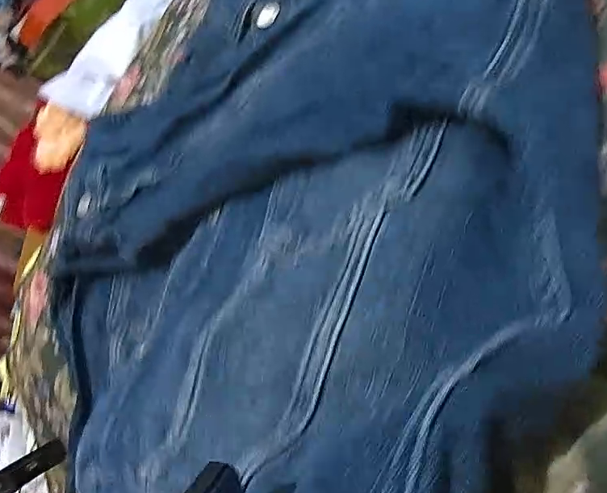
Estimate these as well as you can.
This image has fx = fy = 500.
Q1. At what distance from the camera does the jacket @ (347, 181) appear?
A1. about 234 millimetres

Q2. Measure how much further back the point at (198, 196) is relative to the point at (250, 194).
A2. about 53 millimetres

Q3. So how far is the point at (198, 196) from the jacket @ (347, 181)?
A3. about 141 millimetres

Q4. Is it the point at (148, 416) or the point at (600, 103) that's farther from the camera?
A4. the point at (148, 416)

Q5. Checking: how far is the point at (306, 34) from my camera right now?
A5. about 328 millimetres

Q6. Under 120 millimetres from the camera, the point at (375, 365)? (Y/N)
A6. N

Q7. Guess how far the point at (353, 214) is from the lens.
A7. about 217 millimetres

